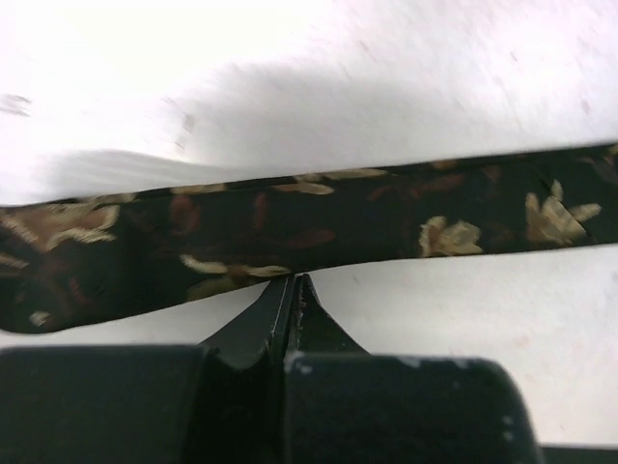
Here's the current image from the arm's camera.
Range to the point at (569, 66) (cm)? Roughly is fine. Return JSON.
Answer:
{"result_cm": 13}
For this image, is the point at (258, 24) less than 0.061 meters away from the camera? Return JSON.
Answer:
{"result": false}
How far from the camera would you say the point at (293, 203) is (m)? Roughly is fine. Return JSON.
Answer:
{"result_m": 0.14}
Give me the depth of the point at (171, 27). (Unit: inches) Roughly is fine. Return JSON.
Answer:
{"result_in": 4}
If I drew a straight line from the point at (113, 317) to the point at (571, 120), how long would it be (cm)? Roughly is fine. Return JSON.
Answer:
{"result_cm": 19}
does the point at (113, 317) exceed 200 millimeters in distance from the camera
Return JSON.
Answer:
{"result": false}
